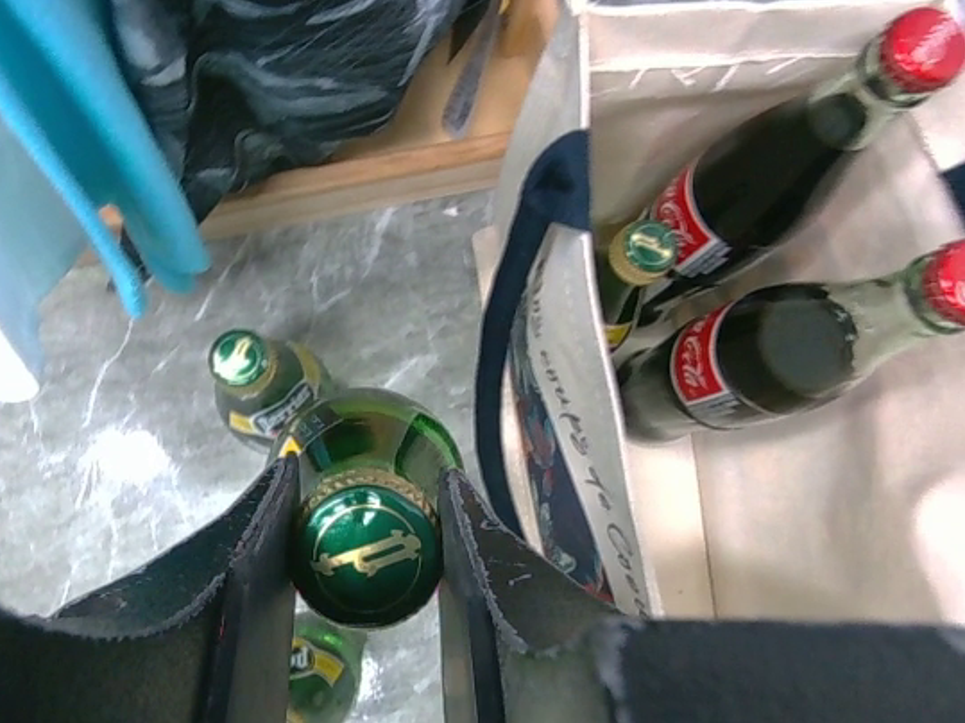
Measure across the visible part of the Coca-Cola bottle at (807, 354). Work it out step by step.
Real size ≈ 5.4 cm
Endpoints: (789, 283), (820, 405)
Size in the image = sqrt((820 - 789)^2 + (405 - 283)^2) = 126 px
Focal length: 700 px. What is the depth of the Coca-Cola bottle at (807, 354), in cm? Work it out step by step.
Depth = focal length * real size / size in the image = 700 * 5.4 / 126 = 30.0 cm
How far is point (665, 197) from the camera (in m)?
0.363
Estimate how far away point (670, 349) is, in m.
0.376
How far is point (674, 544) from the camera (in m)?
0.479
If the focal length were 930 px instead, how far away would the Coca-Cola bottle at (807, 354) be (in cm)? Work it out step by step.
Depth = focal length * real size / size in the image = 930 * 5.4 / 126 = 39.9 cm
